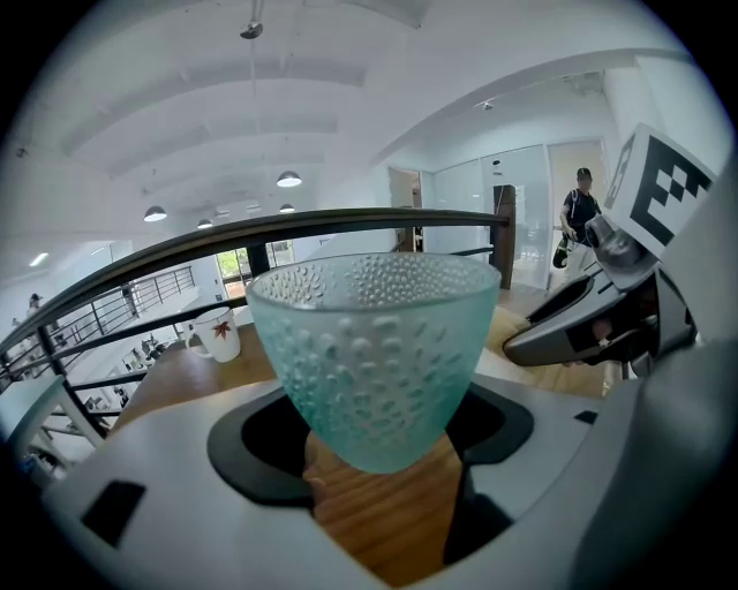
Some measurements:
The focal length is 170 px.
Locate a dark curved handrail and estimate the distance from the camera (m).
(346, 226), 0.6 meters
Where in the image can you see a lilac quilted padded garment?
I can't see the lilac quilted padded garment here.
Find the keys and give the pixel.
I can't tell, because I don't see any keys.
